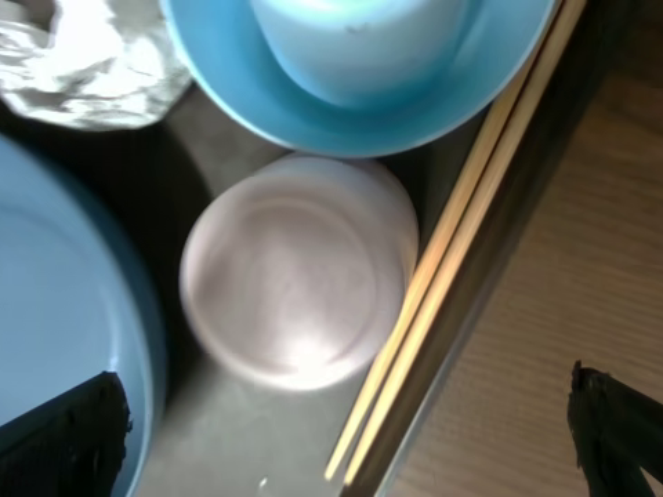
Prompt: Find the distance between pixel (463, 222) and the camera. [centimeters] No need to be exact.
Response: About 18 cm from the camera.

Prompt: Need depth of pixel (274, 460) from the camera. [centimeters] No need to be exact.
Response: Approximately 22 cm.

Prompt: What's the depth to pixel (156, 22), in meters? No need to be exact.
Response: Approximately 0.15 m.

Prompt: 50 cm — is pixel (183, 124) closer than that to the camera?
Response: Yes

